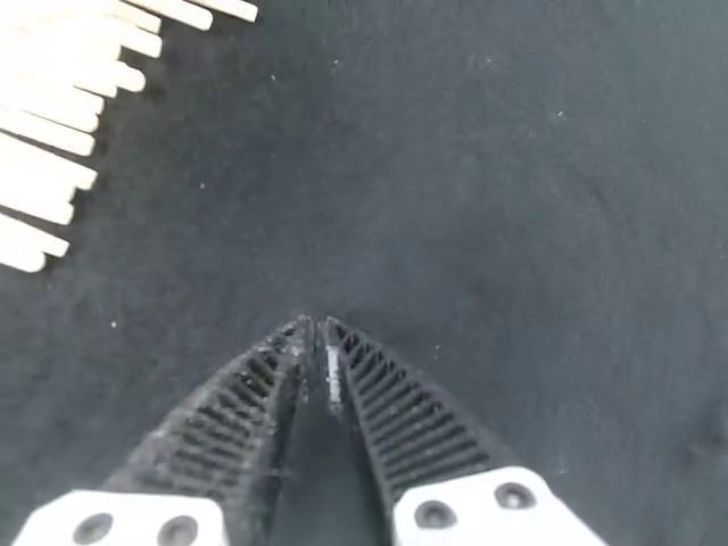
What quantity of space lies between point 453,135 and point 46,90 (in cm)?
12.5

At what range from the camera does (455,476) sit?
0.084m

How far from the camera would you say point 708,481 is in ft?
0.650

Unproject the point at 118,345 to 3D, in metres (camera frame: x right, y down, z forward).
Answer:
(-0.061, 0.021, 0.134)

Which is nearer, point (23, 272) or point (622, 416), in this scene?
point (23, 272)

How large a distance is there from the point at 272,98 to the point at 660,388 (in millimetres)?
176

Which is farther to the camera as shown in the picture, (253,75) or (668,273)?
(668,273)

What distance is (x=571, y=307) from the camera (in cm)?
18.8

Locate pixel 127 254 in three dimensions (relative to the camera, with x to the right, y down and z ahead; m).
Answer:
(-0.061, -0.003, 0.138)

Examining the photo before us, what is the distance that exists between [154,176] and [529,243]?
0.416 ft

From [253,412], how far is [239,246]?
6.2 cm

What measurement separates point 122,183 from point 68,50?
3.8cm

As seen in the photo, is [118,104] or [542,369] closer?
[118,104]

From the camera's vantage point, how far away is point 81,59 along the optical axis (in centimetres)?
14.0

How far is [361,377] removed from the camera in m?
0.111

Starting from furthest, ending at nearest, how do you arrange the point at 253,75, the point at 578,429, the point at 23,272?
1. the point at 578,429
2. the point at 253,75
3. the point at 23,272

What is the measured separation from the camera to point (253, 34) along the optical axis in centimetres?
16.2

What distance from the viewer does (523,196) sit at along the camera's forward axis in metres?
0.189

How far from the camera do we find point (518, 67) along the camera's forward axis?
199mm

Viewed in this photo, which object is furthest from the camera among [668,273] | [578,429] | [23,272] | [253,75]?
[668,273]

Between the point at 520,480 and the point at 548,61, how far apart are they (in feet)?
0.578

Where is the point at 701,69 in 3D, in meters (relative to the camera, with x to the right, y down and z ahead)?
(0.159, -0.091, 0.239)

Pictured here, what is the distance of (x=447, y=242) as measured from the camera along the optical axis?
174mm
